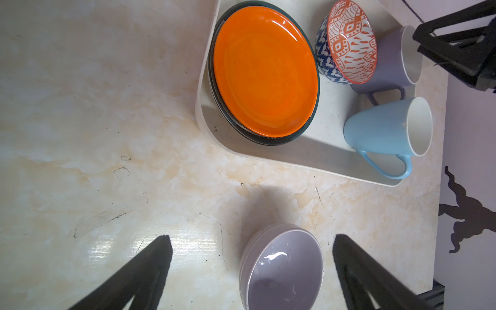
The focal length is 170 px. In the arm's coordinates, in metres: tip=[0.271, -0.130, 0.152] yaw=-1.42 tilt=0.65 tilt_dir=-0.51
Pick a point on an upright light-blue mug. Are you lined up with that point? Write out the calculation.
Upright light-blue mug: pixel (381, 126)
Spot straight below the gripper: (200, 195)
Offset right in the picture ≈ 0.261 m
Offset up in the picture ≈ 0.090 m
Picture right, in the arm's axes = (cos(yaw), sin(yaw)) = (cos(-1.42), sin(-1.42)) = (0.150, -0.989)
Picture up, in the arm's axes = (-sin(yaw), cos(yaw)) = (0.989, 0.150)
Move = offset right × picture right + offset up × picture up = 0.261 × (0.150, -0.989) + 0.090 × (0.989, 0.150) = (0.128, -0.245) m
New position = tip + move = (0.271, -0.130) + (0.128, -0.245) = (0.399, -0.375) m
Length of the move = √(0.128² + (-0.245)²) = 0.276 m
Lined up (within 0.02 m)? 0.276 ≥ 0.02, so no
